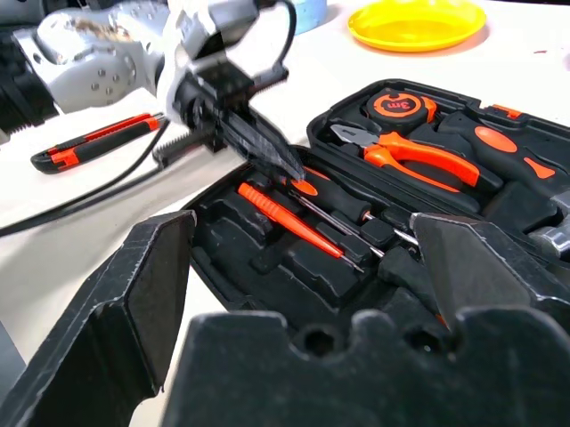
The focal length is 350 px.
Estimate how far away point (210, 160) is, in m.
0.344
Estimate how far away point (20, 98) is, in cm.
23.1
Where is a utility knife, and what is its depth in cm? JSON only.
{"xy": [95, 143], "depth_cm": 37.4}
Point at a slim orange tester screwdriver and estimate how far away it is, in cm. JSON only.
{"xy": [288, 220], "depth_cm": 25.2}
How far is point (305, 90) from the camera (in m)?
0.415
